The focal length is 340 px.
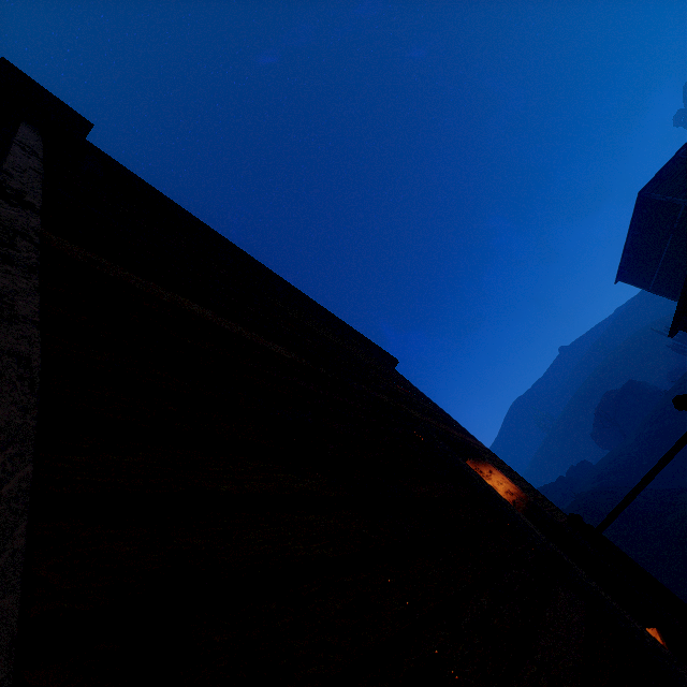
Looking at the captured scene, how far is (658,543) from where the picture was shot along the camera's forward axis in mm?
20766

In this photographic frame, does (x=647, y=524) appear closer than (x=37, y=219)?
No

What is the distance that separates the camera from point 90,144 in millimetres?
3789

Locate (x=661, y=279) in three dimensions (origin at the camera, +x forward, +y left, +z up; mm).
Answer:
(22969, -21282, 4271)

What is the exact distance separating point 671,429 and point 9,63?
4935 cm

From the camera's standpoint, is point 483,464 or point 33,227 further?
point 483,464

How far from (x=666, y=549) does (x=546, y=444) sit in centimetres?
6354

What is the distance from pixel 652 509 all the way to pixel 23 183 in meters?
34.8

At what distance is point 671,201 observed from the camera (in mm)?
18750

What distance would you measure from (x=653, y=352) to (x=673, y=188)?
5799cm

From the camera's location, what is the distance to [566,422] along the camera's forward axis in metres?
72.2

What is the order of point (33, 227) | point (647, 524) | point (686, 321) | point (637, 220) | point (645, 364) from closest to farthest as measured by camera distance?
point (33, 227) < point (686, 321) < point (637, 220) < point (647, 524) < point (645, 364)

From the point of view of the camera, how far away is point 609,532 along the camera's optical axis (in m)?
23.3

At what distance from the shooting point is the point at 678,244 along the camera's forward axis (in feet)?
66.5

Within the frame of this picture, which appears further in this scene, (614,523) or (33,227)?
(614,523)

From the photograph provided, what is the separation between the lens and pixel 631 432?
41000 millimetres

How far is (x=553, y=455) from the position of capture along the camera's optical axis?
242 feet

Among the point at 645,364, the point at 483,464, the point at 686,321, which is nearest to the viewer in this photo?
the point at 483,464

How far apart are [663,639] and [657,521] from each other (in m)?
28.6

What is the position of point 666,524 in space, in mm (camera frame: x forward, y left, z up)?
(21922, -20586, -11543)

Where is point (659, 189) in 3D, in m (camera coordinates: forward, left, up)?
(19.30, -17.76, 8.65)

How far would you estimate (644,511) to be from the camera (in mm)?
24359

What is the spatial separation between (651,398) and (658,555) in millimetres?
33708
